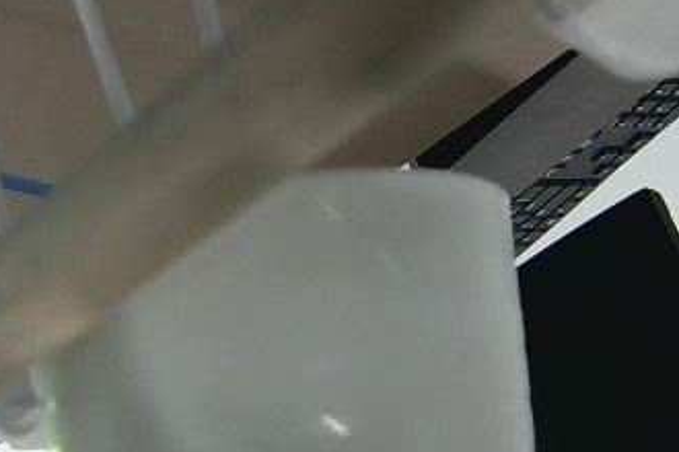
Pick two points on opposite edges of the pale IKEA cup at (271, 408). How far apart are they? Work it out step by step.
Real size ≈ 5.7 cm
Endpoints: (52, 429), (525, 385)
Size in the image = √((525 − 52)² + (429 − 385)²) = 475 px
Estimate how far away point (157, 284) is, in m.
0.101
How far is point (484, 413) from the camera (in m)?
0.106
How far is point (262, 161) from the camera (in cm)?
8.0
